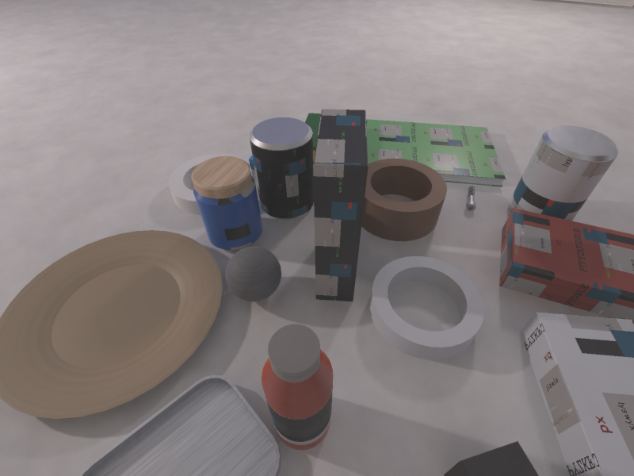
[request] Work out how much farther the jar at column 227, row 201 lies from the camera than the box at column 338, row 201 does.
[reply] approx. 9.4 cm
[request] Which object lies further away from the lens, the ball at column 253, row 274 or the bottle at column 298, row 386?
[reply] the ball
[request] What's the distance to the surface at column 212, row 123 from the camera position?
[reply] approx. 64.8 cm
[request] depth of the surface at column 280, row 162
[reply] approx. 38.9 cm
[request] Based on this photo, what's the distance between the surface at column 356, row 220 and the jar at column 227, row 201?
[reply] approx. 15.1 cm
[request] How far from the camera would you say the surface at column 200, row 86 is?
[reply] approx. 77.4 cm
